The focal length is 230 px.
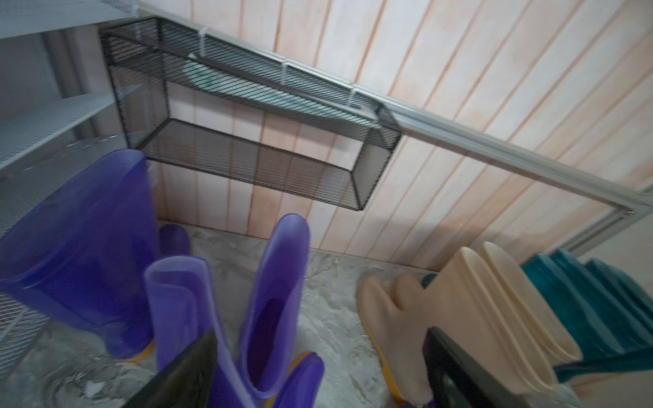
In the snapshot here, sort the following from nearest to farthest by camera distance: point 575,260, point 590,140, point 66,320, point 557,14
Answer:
point 66,320 → point 557,14 → point 575,260 → point 590,140

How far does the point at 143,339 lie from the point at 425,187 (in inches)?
23.26

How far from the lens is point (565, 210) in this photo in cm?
59.0

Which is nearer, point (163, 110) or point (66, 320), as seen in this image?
point (66, 320)

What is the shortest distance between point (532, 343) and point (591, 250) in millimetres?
608

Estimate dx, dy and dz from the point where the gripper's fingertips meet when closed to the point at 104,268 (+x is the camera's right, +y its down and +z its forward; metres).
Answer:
(-0.213, 0.005, 0.130)

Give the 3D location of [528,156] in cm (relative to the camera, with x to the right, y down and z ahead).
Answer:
(40.5, -9.5, 44.4)

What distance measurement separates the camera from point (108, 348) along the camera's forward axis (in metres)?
0.302

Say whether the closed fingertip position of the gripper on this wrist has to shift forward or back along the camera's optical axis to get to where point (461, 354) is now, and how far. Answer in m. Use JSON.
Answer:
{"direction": "back", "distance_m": 0.021}

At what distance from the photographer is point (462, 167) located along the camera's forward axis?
0.505 meters

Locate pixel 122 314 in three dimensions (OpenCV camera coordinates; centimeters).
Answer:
(-23.5, 11.8, 27.0)

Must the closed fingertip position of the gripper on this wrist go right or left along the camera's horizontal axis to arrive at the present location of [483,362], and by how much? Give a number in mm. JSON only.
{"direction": "right", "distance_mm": 205}

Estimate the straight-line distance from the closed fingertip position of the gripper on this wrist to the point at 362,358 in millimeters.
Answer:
437

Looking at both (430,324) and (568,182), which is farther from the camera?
(568,182)

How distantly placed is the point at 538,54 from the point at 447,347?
51.2cm

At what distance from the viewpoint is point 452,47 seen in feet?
1.177

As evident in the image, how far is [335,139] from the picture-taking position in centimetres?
45.0

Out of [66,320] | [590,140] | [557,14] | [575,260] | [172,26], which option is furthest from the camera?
[590,140]

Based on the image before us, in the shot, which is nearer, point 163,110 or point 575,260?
point 163,110

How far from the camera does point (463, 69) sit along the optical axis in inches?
15.01

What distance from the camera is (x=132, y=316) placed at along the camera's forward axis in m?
0.289

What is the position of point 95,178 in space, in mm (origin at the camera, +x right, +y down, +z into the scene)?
(-226, -28, 228)

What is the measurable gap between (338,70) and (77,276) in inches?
15.56

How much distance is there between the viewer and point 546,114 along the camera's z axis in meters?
0.434

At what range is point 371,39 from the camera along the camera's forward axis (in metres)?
0.345

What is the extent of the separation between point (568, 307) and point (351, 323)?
0.363m

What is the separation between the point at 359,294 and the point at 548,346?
321mm
